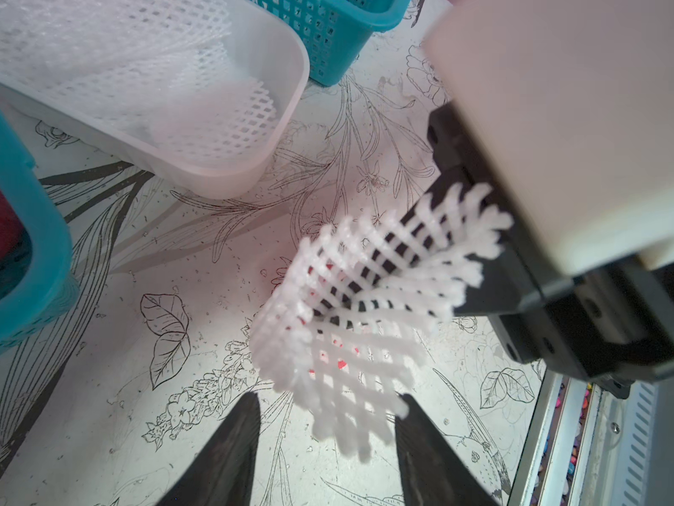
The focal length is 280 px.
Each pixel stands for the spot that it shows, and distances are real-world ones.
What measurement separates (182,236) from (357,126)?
215 millimetres

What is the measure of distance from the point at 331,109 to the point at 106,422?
327 mm

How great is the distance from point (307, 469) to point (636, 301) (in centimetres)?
22.5

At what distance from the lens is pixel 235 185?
0.221m

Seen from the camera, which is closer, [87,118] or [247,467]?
[247,467]

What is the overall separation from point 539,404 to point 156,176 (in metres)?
0.419

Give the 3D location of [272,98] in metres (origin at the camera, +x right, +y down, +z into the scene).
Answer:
(-0.058, -0.129, 0.250)

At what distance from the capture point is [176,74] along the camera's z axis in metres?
0.214

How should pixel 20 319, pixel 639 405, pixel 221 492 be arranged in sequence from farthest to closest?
1. pixel 639 405
2. pixel 20 319
3. pixel 221 492

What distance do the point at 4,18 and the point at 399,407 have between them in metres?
0.287

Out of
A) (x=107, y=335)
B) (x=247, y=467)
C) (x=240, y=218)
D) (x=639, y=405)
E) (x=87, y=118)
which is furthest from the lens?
(x=639, y=405)

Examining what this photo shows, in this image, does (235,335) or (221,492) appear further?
(235,335)

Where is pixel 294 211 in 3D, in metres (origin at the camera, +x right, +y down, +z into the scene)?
(-0.042, -0.038, 0.274)

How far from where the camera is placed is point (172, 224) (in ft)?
0.784

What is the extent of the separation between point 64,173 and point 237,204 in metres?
0.136

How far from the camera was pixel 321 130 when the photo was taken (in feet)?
1.011

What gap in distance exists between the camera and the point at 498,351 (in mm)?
296

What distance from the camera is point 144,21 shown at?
193 mm

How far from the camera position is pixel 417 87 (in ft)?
1.210

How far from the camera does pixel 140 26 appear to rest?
0.190 metres

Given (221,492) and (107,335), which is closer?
(221,492)

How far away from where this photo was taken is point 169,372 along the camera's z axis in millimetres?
211

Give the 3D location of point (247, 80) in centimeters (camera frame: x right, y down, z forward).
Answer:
(-7.7, -13.7, 23.8)
